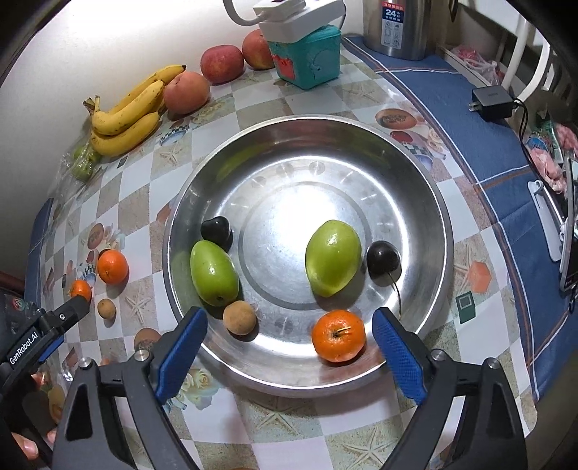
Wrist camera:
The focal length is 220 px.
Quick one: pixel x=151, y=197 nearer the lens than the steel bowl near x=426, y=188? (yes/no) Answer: no
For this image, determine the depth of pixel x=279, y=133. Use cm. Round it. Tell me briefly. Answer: The depth of pixel x=279, y=133 is 19 cm.
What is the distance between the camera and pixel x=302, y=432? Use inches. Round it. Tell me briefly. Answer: Measured from the camera, pixel x=302, y=432 is 5 in away.
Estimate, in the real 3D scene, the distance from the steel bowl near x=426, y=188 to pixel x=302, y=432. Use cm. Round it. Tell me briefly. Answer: From the steel bowl near x=426, y=188 to pixel x=302, y=432 it is 23 cm.
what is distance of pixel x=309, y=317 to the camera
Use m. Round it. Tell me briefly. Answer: Pixel x=309, y=317 sits 0.17 m from the camera.
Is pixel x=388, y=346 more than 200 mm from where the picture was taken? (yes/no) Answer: no
